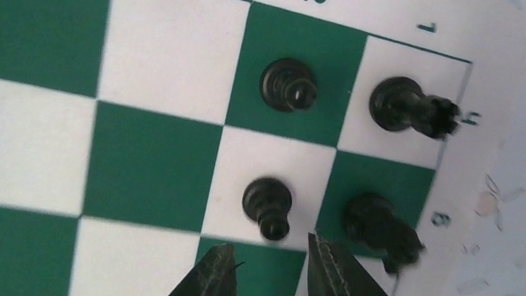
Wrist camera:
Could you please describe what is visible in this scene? The photo looks down at part of a game board near its edge, with a few dark chess pieces standing on it. Two dark gripper fingers reach in from the bottom of the view. Some squares on the left are empty.
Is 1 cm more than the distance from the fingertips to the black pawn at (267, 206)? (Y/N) N
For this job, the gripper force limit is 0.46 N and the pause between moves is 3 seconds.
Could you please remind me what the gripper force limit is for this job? 0.46 N
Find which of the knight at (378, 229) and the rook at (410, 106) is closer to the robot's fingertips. the knight
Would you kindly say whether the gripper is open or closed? The gripper is open, with a gap between its fingers.
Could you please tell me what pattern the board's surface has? It has a checkered pattern of green and white squares.
